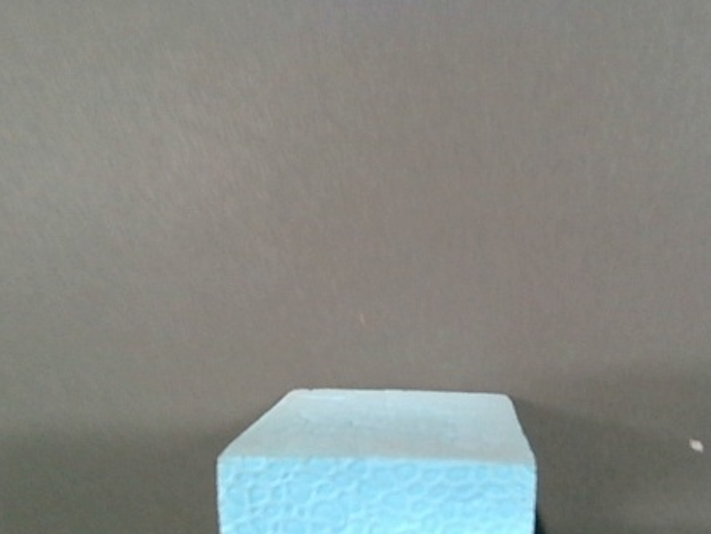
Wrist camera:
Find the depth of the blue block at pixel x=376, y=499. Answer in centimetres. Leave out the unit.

12.1

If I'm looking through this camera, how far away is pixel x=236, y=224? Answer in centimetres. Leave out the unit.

18.5

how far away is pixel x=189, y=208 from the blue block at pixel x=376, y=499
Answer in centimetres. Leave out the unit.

10.2

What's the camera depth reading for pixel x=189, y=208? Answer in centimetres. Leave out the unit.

18.7

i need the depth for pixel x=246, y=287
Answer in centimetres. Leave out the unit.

18.5

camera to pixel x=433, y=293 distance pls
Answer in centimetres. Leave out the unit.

17.7

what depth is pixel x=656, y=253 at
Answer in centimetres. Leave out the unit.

16.7

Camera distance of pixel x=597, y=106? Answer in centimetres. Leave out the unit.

17.0

